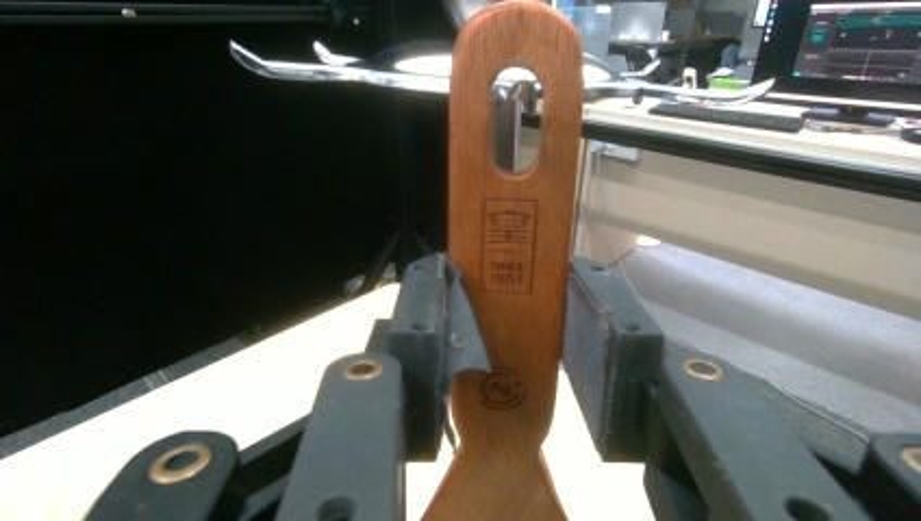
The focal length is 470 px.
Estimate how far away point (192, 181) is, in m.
1.173
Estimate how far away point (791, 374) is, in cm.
122.0
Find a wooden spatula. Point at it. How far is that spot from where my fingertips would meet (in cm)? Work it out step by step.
Where the fingertips would meet: at (497, 287), depth ≈ 11.2 cm
Wooden spatula: at (509, 209), depth ≈ 9.0 cm
Forward = object depth - fingertip depth = 9.0 - 11.2 = -2.2 cm
Right of the fingertips ≈ 0.1 cm
Down from the fingertips ≈ -1.6 cm
Total distance = sqrt(forward^2 + right^2 + down^2) = sqrt((-2.2)^2 + 0.1^2 + (-1.6)^2) = 2.7 cm
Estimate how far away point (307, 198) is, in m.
1.401
